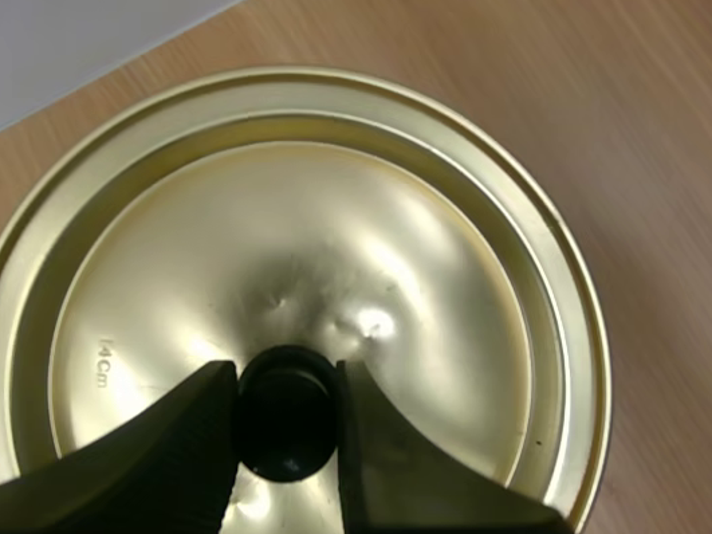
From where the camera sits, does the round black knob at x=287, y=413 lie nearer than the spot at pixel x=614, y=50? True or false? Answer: True
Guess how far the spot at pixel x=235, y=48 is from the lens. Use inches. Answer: 11.4
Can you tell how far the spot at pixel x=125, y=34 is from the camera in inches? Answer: 10.9
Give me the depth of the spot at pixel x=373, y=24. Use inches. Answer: 11.4
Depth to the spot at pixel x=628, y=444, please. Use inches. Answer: 10.3
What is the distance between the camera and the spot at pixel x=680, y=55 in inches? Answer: 11.1
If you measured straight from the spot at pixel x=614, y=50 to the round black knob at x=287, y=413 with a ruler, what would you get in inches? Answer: 10.9
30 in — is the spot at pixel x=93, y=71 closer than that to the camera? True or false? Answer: True
